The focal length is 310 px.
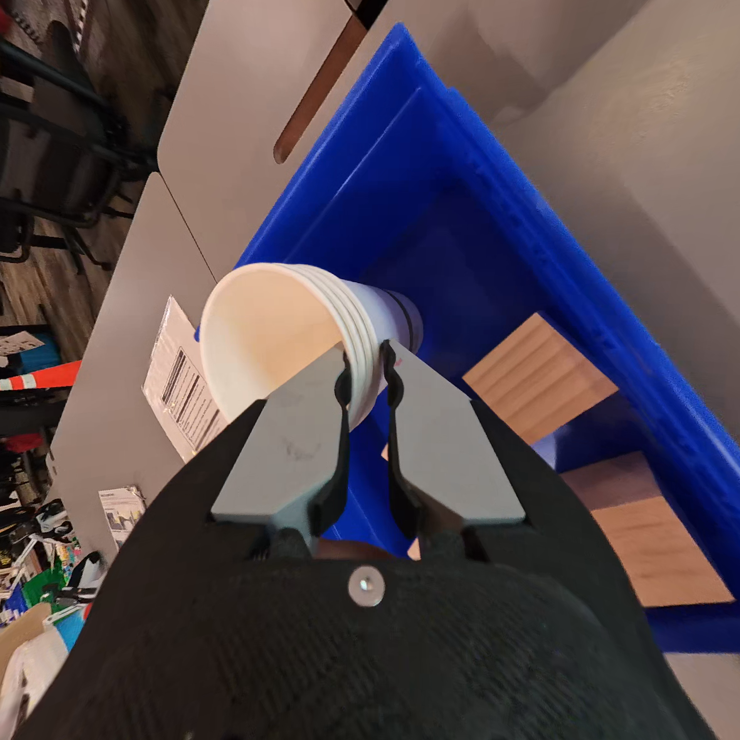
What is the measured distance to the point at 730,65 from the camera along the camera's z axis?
140 millimetres

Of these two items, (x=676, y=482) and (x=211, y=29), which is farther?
(x=211, y=29)

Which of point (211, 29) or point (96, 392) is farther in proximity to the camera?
point (96, 392)

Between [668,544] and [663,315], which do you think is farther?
[663,315]

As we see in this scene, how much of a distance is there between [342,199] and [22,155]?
59.86 inches

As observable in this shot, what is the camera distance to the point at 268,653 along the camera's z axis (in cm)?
4.3

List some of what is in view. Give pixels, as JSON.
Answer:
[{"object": "blue bin", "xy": [500, 192]}]

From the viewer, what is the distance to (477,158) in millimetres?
129

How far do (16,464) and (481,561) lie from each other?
694.5cm

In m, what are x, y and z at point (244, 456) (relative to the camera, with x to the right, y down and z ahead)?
(-0.031, 0.021, 0.077)

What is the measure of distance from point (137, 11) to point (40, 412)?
1.999m

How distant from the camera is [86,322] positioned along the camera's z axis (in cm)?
264.7

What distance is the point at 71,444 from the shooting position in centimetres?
84.8

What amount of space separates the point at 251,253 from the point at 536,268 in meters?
0.164

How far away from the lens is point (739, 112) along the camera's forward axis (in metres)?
0.141

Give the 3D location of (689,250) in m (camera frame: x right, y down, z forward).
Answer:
(0.162, -0.061, 0.158)

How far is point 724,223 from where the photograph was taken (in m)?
0.150

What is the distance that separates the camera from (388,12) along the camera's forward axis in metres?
0.213
